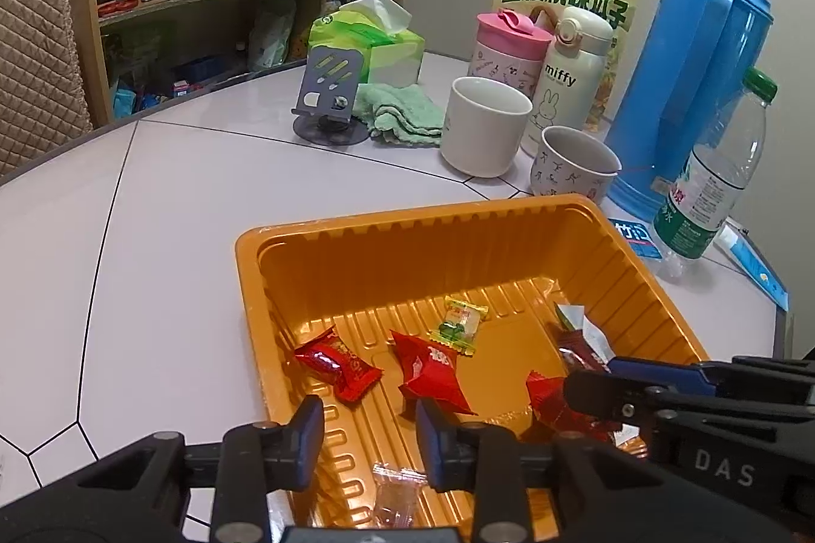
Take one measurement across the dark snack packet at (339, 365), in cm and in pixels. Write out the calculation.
Physical size ~ 4.5 cm
Edge pixels: (312, 339), (366, 391)
Size in pixels = sqrt((366 - 312)**2 + (391 - 339)**2) = 75 px
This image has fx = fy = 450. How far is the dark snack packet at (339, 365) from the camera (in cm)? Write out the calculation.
Distance = focal length * physical size / size in pixels = 450 * 4.5 / 75 = 27.0 cm
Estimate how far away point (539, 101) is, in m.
0.453
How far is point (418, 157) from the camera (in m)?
0.463
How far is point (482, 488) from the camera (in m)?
0.074
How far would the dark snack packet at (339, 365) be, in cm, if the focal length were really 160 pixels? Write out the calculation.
Distance = focal length * physical size / size in pixels = 160 * 4.5 / 75 = 9.6 cm
